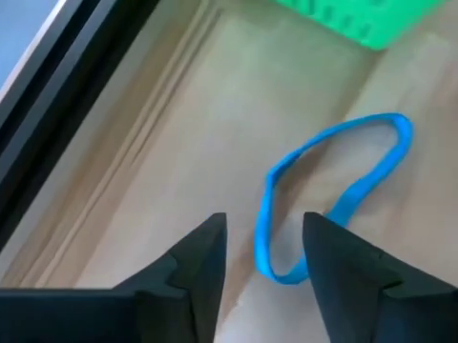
Measured at the fingertips, my distance to the green basket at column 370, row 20 is 7.6 centimeters.
